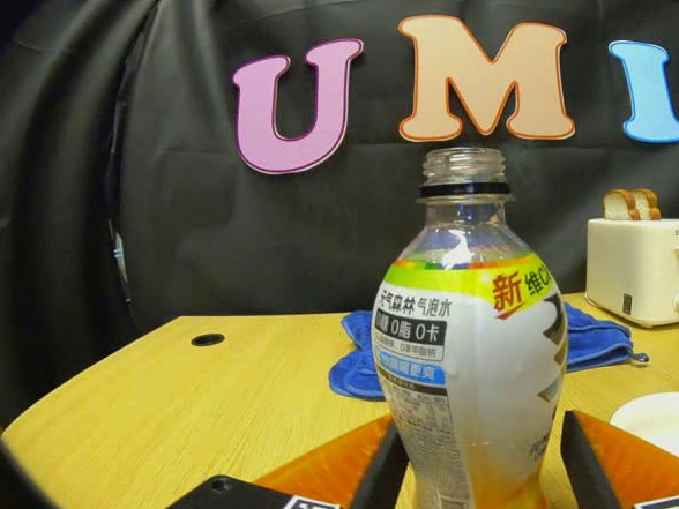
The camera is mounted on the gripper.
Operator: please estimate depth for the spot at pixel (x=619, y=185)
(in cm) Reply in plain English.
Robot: It's 57 cm away.
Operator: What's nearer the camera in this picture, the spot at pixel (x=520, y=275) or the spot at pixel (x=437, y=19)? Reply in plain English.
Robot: The spot at pixel (x=520, y=275), I think.
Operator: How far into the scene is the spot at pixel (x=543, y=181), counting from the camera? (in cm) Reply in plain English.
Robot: Around 61 cm.
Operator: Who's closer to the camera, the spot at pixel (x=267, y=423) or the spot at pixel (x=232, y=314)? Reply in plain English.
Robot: The closer one is the spot at pixel (x=267, y=423).
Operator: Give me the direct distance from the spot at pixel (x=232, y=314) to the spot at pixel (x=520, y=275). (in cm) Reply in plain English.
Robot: 72 cm
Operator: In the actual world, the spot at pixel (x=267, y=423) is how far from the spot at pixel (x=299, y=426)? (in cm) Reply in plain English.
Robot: roughly 3 cm
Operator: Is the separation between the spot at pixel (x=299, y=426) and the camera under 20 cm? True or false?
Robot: False.
